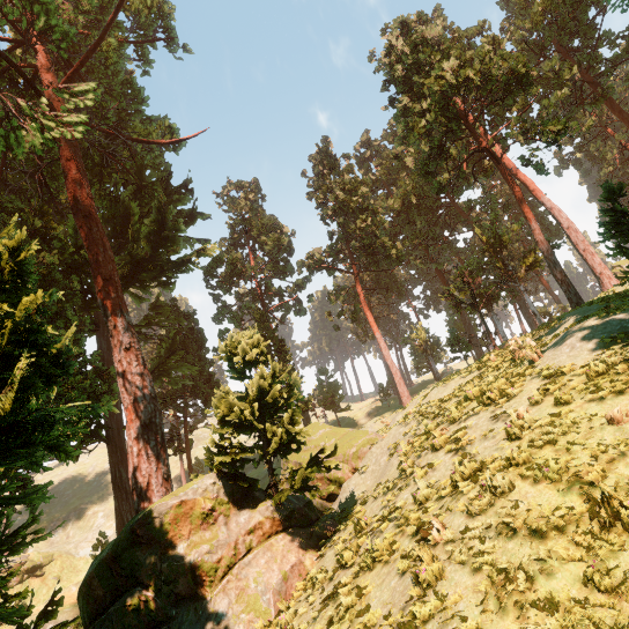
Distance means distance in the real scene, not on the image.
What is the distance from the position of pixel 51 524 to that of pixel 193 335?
151 feet

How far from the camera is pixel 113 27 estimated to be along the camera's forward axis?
2958cm

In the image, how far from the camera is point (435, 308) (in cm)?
6260

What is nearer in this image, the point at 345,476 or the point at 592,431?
the point at 592,431

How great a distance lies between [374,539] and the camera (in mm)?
8528

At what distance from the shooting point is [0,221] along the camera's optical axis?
2336 centimetres

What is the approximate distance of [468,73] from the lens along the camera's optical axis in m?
20.1

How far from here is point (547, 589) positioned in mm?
4835

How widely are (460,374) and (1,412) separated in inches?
708

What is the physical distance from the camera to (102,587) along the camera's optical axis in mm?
11383

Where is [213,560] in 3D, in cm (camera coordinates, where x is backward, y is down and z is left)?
(-1100, 733, 301)

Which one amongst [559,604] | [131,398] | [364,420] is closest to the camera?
[559,604]

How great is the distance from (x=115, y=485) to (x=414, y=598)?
2698 centimetres

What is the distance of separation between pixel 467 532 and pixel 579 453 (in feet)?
8.23

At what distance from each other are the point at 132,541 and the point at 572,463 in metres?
12.0

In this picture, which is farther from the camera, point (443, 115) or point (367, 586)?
point (443, 115)

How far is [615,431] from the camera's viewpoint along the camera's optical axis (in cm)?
668

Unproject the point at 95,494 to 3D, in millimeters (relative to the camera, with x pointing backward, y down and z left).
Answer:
(-64885, 31617, 38495)

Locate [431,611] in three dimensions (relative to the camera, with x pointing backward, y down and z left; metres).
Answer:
(-5.43, 4.37, -1.73)

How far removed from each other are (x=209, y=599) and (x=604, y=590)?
32.8ft

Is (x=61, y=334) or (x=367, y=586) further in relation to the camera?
(x=61, y=334)

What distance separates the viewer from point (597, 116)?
5674 cm

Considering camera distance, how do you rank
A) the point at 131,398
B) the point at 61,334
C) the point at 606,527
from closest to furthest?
the point at 606,527 → the point at 131,398 → the point at 61,334
